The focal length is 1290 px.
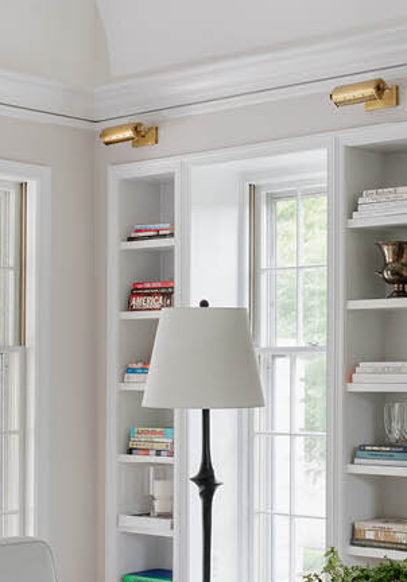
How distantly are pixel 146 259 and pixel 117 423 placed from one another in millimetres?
840

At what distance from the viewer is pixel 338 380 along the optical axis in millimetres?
5340

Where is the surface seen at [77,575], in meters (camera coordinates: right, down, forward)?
(-0.62, 1.40, 6.30)

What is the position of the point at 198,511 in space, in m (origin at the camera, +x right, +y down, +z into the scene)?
(-0.02, 1.03, 5.97)

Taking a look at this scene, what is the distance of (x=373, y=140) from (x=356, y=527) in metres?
1.59

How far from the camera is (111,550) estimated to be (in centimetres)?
629

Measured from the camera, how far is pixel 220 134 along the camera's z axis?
5.95 m

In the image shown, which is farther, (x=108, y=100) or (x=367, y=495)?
(x=108, y=100)

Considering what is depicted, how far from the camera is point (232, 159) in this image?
5.87 metres

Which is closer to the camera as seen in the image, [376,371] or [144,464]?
[376,371]

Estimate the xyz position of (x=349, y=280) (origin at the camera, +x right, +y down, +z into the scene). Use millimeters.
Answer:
(612, -42, 5396)

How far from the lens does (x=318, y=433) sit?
19.3 feet

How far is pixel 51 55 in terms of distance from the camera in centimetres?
627

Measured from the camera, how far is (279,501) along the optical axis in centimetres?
606

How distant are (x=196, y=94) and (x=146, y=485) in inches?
75.7

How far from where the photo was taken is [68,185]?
21.1 ft

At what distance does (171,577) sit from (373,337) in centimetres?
164

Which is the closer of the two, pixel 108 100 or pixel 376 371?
pixel 376 371

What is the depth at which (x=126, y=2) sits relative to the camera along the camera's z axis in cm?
615

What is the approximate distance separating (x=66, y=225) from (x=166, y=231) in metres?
0.52

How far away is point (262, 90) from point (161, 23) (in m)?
0.63
